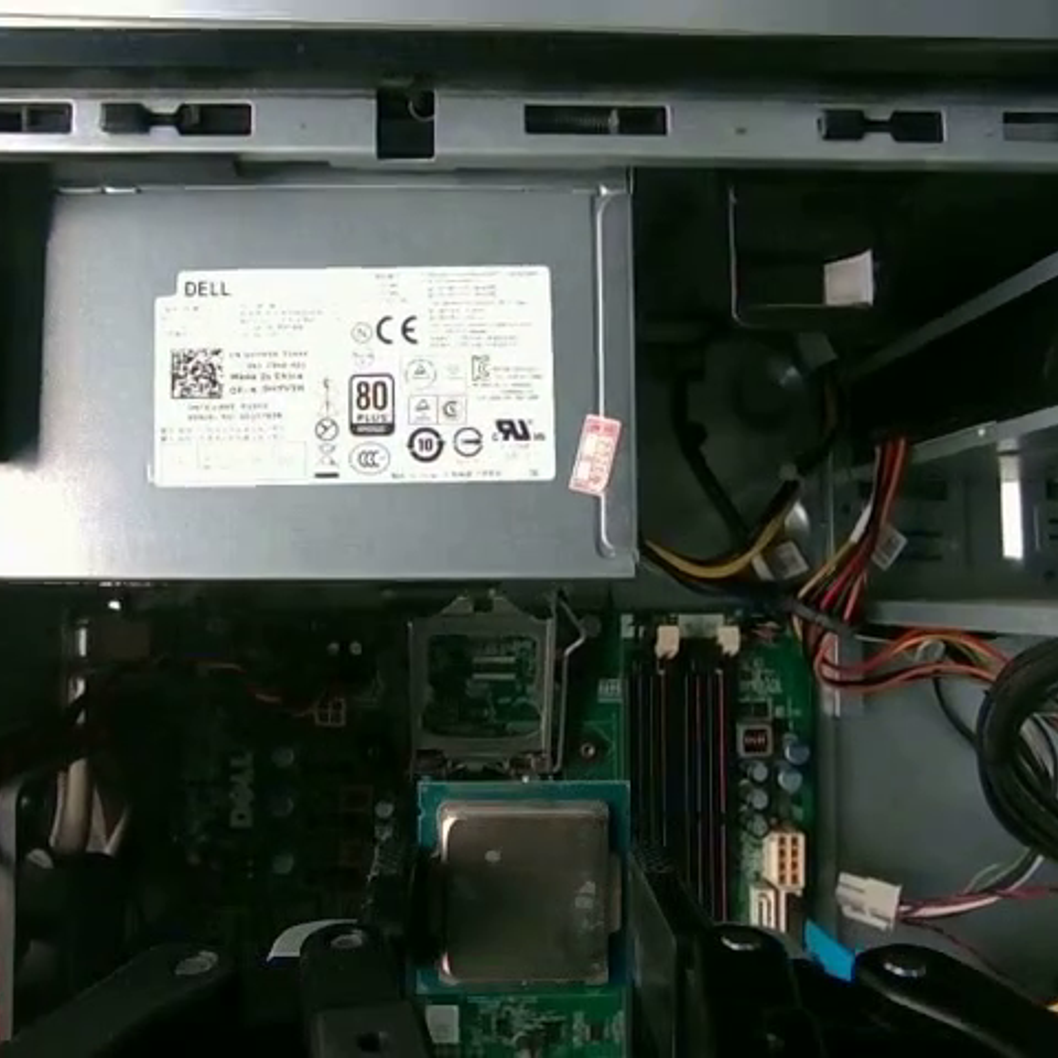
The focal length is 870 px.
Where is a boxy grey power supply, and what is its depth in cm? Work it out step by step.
Location: (292, 375)
Endpoints: (40, 376), (631, 376)
Apparent size = 631 - 40 = 591 px
Physical size ~ 11.5 cm
Distance from the camera = focal length * physical size / apparent size = 870 * 11.5 / 591 = 16.9 cm
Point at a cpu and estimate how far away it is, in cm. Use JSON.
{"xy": [523, 880], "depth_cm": 15.2}
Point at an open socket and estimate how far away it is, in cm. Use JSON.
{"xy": [481, 682], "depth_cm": 30.7}
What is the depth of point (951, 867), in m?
0.319
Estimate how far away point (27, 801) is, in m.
0.167
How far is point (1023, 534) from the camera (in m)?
0.317
